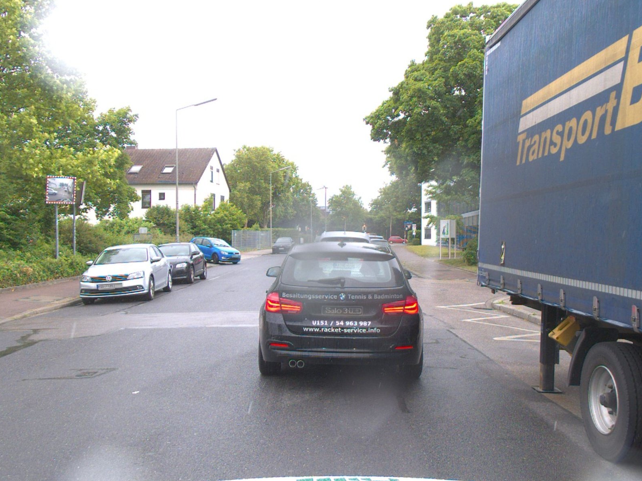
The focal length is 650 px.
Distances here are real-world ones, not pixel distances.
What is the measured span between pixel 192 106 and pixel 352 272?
32.2 meters

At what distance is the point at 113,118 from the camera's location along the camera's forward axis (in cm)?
3171

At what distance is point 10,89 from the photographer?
24156 millimetres

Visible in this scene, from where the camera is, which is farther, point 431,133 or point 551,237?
point 431,133

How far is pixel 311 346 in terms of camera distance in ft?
20.5

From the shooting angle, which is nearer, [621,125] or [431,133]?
[621,125]

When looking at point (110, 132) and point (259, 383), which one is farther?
point (110, 132)

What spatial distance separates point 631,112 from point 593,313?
55.7 inches

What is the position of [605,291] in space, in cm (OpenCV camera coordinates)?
(200, 34, 459)

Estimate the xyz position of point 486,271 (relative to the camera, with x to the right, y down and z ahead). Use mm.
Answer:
(1915, 338, 7572)

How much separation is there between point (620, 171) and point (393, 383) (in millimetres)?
2894

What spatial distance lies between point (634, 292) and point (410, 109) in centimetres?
3168

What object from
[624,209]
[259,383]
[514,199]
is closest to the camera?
[624,209]

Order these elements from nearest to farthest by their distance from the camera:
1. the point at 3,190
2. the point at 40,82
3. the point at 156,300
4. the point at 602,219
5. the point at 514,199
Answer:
1. the point at 602,219
2. the point at 514,199
3. the point at 156,300
4. the point at 3,190
5. the point at 40,82

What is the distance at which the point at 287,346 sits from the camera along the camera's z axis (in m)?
6.26

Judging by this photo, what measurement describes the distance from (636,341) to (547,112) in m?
2.12

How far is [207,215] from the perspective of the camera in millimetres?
57390

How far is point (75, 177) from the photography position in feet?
75.0

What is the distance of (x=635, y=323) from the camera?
4160 millimetres

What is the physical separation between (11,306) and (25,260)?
7283mm

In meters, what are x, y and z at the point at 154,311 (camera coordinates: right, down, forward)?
(-3.50, 1.43, 13.64)

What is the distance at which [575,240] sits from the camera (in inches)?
203

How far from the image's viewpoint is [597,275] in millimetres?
4726
